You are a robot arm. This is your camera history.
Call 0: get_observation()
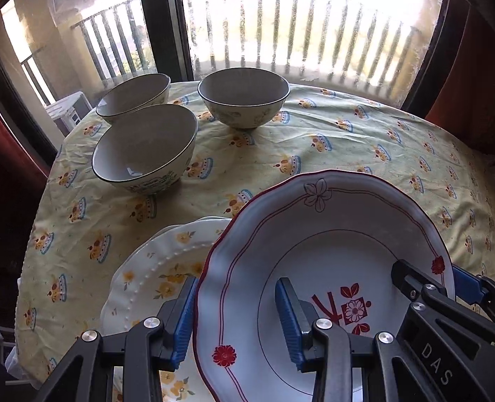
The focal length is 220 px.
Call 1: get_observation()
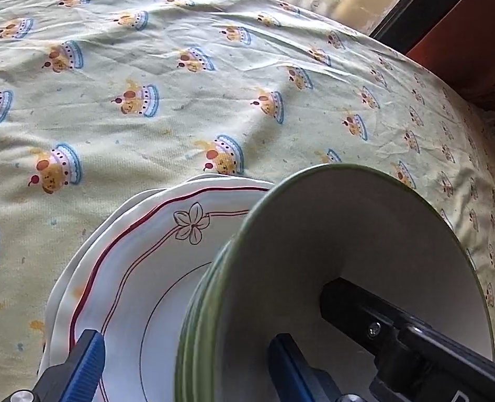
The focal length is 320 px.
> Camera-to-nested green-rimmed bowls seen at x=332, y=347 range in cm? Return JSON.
{"result_cm": 12.9}
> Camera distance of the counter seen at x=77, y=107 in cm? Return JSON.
{"result_cm": 20.8}
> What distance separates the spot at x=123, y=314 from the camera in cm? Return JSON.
{"result_cm": 12.4}
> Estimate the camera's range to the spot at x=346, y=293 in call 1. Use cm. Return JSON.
{"result_cm": 11.9}
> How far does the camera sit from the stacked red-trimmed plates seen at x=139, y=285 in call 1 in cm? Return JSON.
{"result_cm": 13.4}
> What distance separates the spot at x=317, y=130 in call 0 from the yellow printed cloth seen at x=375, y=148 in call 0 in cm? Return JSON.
{"result_cm": 10.8}
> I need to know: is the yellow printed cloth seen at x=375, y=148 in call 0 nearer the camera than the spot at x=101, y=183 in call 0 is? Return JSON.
{"result": false}
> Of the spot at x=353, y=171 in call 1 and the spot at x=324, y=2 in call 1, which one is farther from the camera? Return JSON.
{"result": "spot at x=324, y=2 in call 1"}
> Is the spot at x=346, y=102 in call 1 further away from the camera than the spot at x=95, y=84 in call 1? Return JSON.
{"result": true}
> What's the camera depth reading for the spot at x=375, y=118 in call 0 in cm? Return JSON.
{"result_cm": 36.9}
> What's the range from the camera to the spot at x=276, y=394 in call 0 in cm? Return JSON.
{"result_cm": 8.3}
